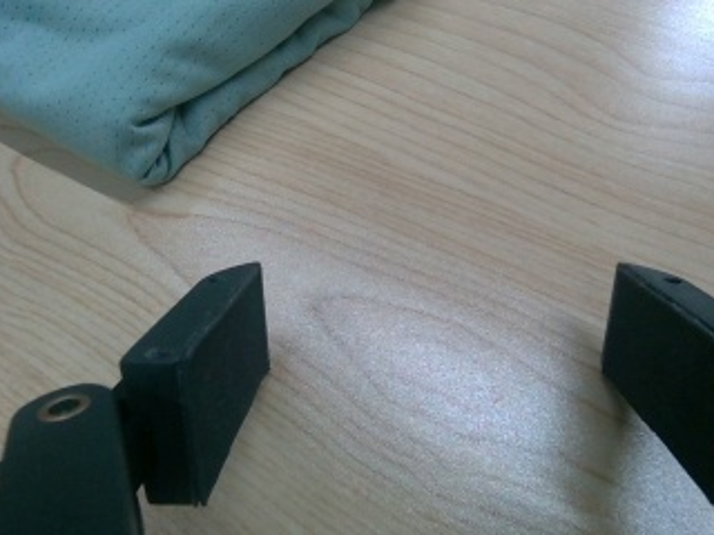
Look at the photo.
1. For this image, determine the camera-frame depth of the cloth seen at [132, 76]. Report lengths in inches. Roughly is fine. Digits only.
5
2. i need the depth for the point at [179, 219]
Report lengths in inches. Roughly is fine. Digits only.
5
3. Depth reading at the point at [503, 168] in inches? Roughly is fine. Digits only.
5
